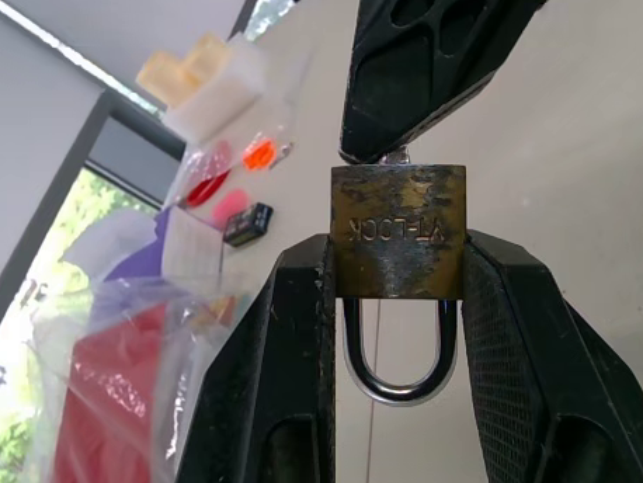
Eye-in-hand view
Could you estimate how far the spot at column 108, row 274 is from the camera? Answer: about 52.0 centimetres
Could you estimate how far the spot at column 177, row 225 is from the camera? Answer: about 50.5 centimetres
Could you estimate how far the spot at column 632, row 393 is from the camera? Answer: about 6.2 centimetres
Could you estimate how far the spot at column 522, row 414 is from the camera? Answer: about 6.5 centimetres
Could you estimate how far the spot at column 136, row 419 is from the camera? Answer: about 34.9 centimetres
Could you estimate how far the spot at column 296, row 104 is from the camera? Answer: about 58.1 centimetres
